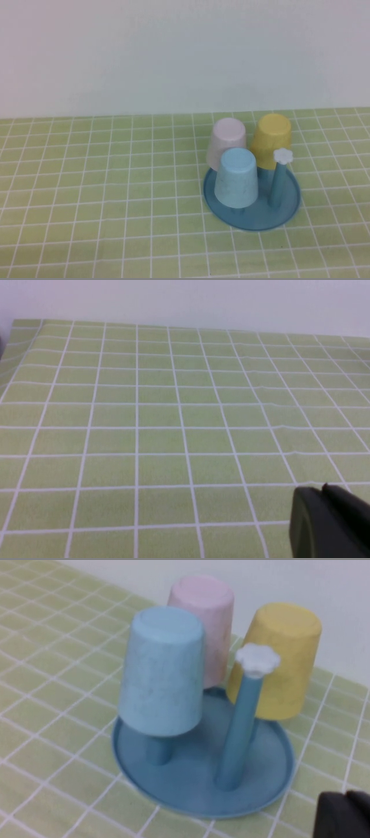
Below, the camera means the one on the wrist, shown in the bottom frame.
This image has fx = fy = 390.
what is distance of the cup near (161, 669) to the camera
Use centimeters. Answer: 29.8 centimeters
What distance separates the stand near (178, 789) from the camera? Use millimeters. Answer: 366 millimeters
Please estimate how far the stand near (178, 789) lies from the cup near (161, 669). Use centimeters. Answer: 12.8 centimeters
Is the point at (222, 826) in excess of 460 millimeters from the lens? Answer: no
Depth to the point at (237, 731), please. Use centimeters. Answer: 33.1 centimeters
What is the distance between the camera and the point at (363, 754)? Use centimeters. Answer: 44.5 centimeters
